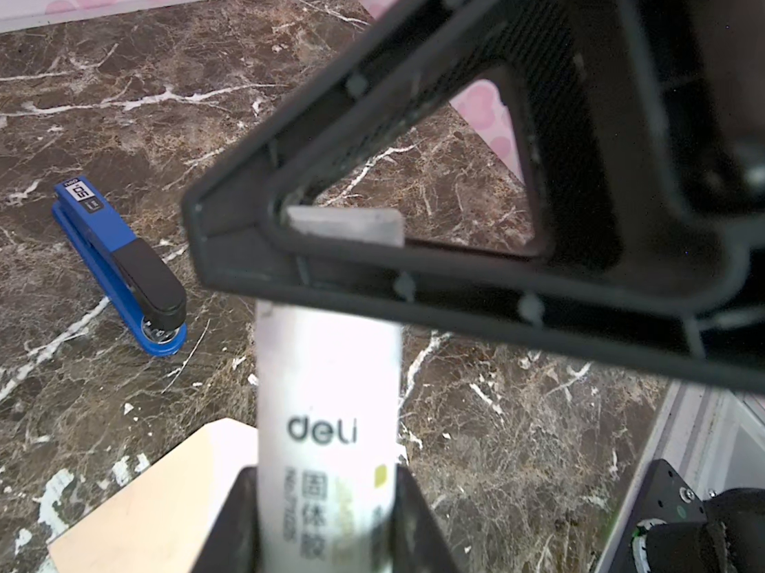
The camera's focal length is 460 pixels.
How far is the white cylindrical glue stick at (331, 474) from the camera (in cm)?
7.4
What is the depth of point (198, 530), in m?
0.312
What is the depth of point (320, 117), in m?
0.064
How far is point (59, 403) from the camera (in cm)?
32.1
